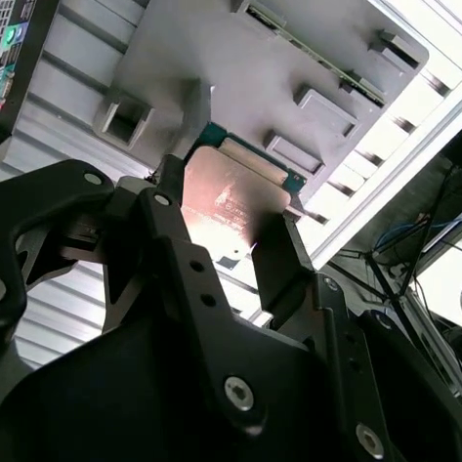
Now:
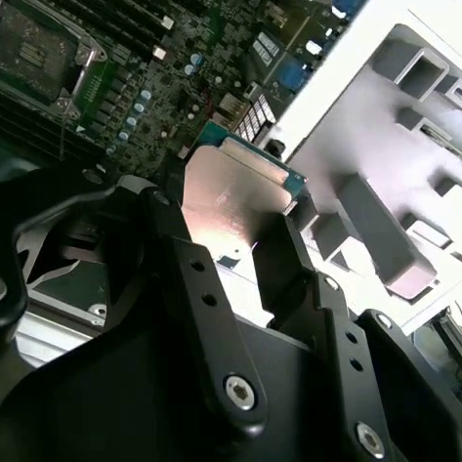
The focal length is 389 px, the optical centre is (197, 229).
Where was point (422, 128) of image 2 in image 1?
[249, 11]
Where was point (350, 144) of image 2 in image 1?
[182, 41]
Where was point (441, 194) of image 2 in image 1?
[297, 103]
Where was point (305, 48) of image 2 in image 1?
out of view
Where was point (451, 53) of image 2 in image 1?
out of view
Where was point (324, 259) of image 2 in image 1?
hidden
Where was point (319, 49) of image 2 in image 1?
out of view
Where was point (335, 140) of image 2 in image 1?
[164, 36]
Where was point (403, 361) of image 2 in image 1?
on the gripper
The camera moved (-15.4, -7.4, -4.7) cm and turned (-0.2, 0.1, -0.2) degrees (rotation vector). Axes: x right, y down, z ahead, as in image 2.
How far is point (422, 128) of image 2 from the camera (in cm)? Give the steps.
Same point in image 1: (249, 11)
Lens distortion: small
Without the rotation = (249, 11) rotated by (0.2, -0.1, 0.2) degrees = (249, 9)
Disparity in x = 249 − 422 = -173 px
Pixels from centre = 249 − 197 = 52 px
Depth = (focal length × move right − pixels from centre × move ahead) / disparity = (389 × (-15.4) − 52 × (-4.7)) / (-173) = (-5990.6 − (-244.4)) / (-173) = -5746.2 / (-173) = 33.2 cm
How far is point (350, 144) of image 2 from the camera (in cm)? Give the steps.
Same point in image 1: (182, 41)
Lens distortion: small
Without the rotation = (182, 41) rotated by (0.2, -0.1, 0.2) degrees = (182, 39)
Disparity in x = 182 − 350 = -168 px
Pixels from centre = 182 − 197 = -15 px
Depth = (focal length × move right − pixels from centre × move ahead) / disparity = (389 × (-15.4) − (-15) × (-4.7)) / (-168) = (-5990.6 − 70.5) / (-168) = -6061.1 / (-168) = 36.1 cm
